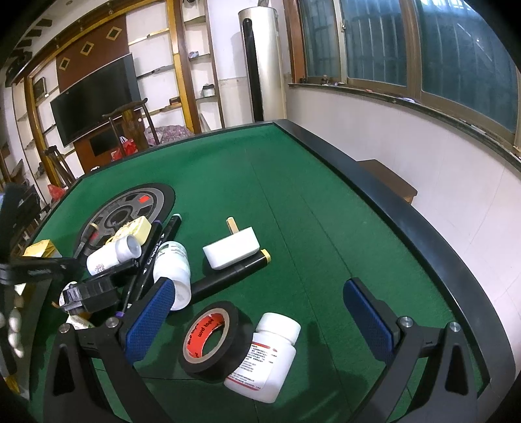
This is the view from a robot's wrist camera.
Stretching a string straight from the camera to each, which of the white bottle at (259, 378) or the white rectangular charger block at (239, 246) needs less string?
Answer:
the white bottle
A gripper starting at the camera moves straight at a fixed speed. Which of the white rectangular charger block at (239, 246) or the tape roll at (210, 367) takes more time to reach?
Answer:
the white rectangular charger block
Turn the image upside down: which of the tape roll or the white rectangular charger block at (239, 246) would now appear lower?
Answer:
the white rectangular charger block
